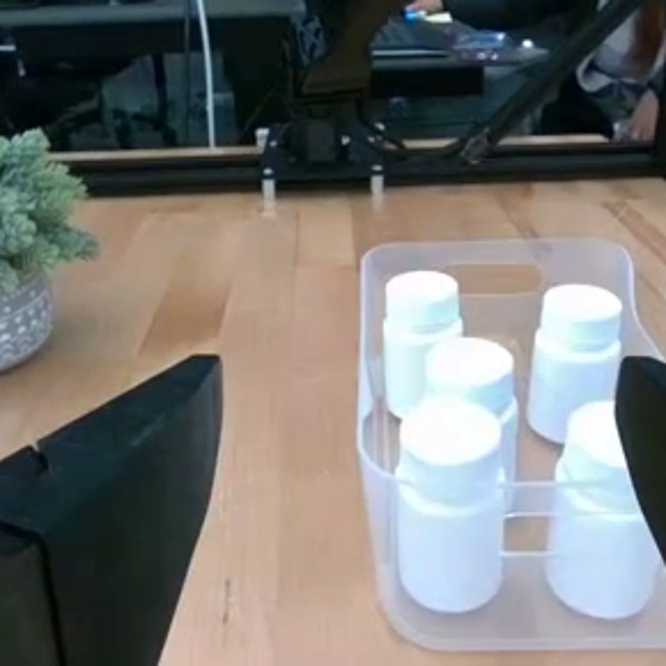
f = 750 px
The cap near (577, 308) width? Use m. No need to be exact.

0.04 meters

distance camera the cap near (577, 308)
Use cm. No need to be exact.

35 centimeters

